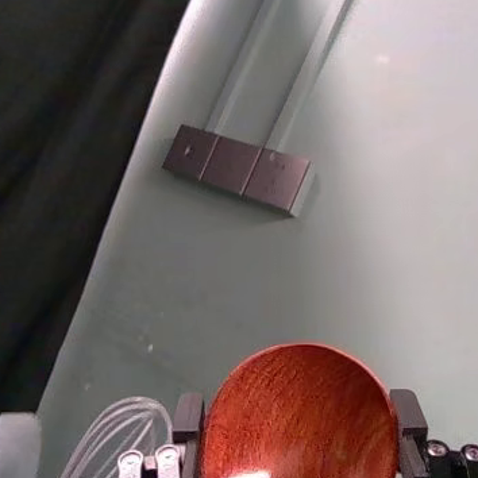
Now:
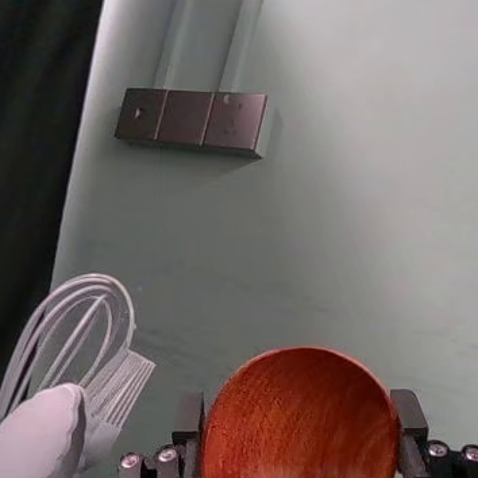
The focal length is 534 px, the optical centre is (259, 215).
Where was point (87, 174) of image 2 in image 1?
[130, 196]
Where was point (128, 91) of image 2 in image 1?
[182, 127]
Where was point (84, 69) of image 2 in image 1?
[145, 100]
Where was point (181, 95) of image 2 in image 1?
[230, 143]
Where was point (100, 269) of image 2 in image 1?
[128, 287]
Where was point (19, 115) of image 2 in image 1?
[80, 135]
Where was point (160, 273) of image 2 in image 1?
[181, 304]
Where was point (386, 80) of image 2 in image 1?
[423, 170]
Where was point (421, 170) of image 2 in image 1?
[440, 263]
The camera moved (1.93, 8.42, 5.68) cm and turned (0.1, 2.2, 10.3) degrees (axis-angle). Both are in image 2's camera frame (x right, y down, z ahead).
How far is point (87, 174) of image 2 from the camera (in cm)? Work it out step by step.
In image 1: (130, 196)
Lens distortion: small
With the camera's turn undone = (130, 196) rotated by (-0.1, -2.2, -10.3) degrees = (107, 222)
Disparity in y = 222 - 174 = 48 px
Pixels from centre = 222 - 215 = 7 px
Depth = (focal length * move down - pixels from centre * move ahead) / disparity = (534 * 8.42 - 7 * 5.68) / 48 = (4496.28 - 39.76) / 48 = 4456.52 / 48 = 92.8 cm
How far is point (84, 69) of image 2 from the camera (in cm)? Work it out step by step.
In image 1: (145, 100)
Lens distortion: small
With the camera's turn undone = (145, 100) rotated by (-0.1, -2.2, -10.3) degrees = (105, 124)
Disparity in y = 124 - 69 = 55 px
Pixels from centre = 124 - 215 = -91 px
Depth = (focal length * move down - pixels from centre * move ahead) / disparity = (534 * 8.42 - (-91) * 5.68) / 55 = (4496.28 - (-516.88)) / 55 = 5013.16 / 55 = 91.1 cm
